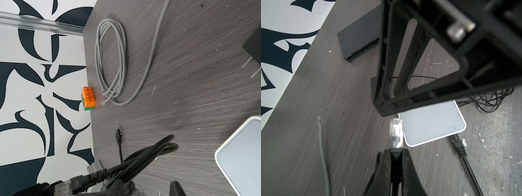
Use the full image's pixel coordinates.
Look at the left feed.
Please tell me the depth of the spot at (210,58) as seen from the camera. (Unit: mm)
206 mm
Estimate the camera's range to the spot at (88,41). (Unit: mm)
674 mm
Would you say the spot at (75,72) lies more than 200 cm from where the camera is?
no
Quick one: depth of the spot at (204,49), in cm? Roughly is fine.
21 cm
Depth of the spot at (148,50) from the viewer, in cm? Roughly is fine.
33 cm
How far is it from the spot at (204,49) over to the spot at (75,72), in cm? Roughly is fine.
64 cm
